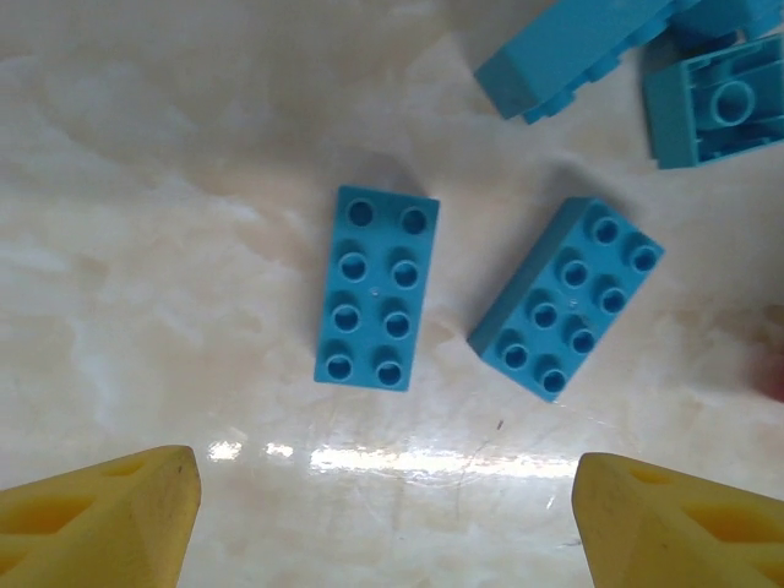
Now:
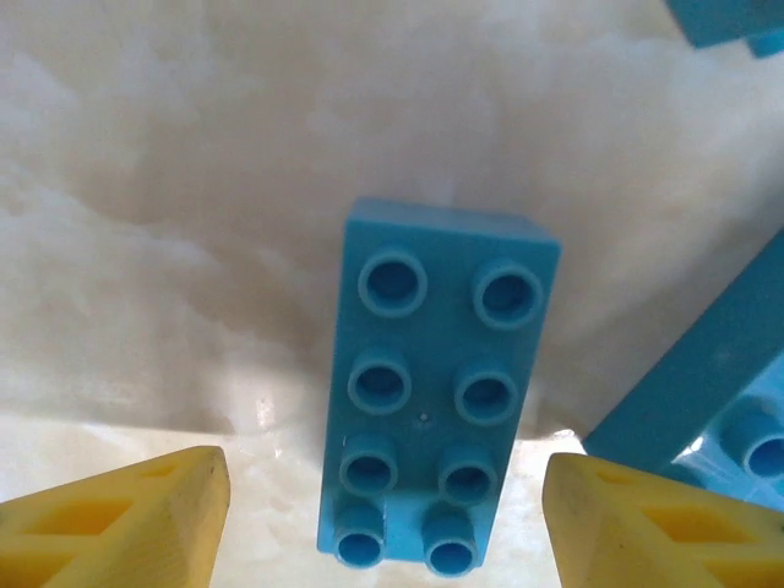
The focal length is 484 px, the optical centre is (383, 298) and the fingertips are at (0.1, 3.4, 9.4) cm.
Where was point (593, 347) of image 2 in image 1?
[468, 275]
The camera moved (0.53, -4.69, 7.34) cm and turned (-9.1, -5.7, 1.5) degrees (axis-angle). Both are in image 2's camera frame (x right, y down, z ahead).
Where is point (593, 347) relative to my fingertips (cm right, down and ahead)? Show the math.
In image 1: (468, 275)
Lens distortion: small
With the camera's turn undone = (468, 275) rotated by (9.1, 5.7, -1.5) degrees = (519, 192)
Shift in y = 192 - 347 = -155 px
Pixels from centre = 192 - 298 = -106 px
Depth = (focal length × move down - pixels from centre × move ahead) / shift = (484 × (-4.69) - (-106) × 7.34) / (-155) = (-2269.96 - (-778.04)) / (-155) = -1491.92 / (-155) = 9.6 cm
Right of the camera = (x - centre x) × depth / focal length = (593 - 383) × 9.6 / 484 = 4.2 cm
Down from the camera = (y - centre y) × depth / focal length = (347 - 298) × 9.6 / 484 = 1.0 cm
Offset = (right, down, depth) - fingertips = (4.2, 1.0, 9.6) - (0.1, 3.4, 9.4) = (4.1, -2.4, 0.2) cm
Between the fingers? no
